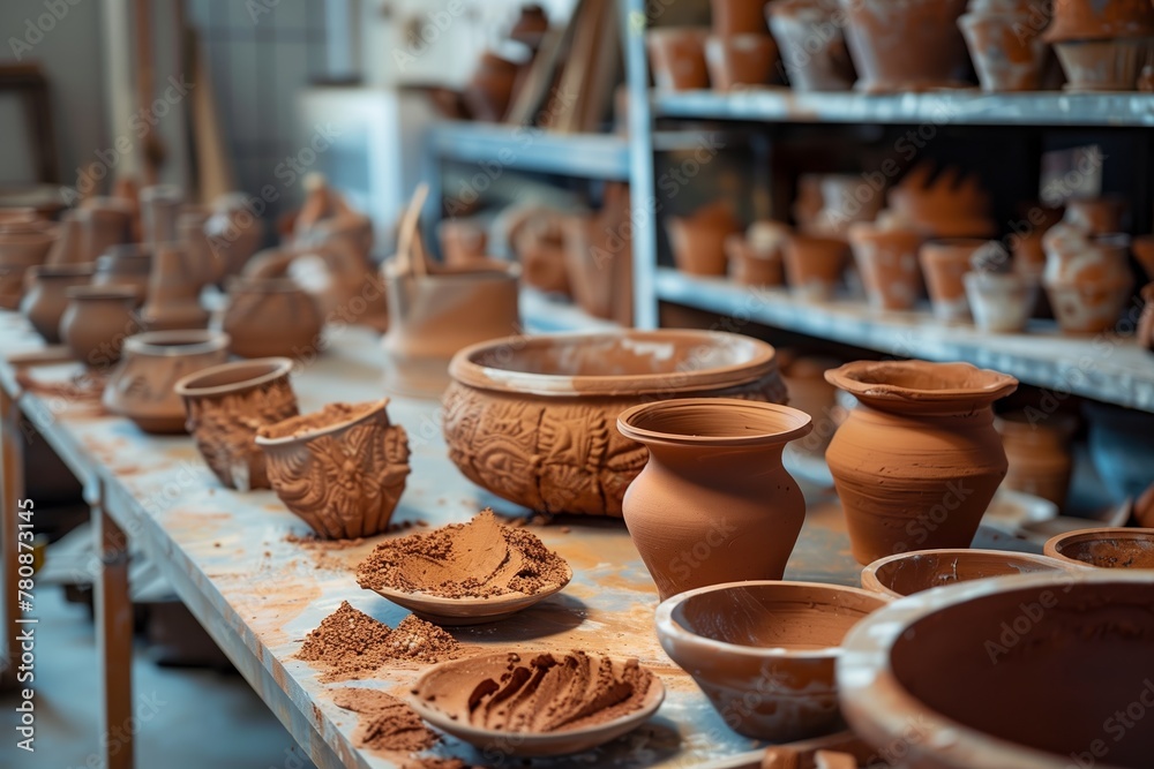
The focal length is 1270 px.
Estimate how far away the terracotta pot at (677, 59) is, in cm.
402.7
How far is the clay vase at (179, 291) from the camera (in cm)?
372.1
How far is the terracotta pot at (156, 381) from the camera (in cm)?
292.8
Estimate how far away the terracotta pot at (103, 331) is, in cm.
345.9
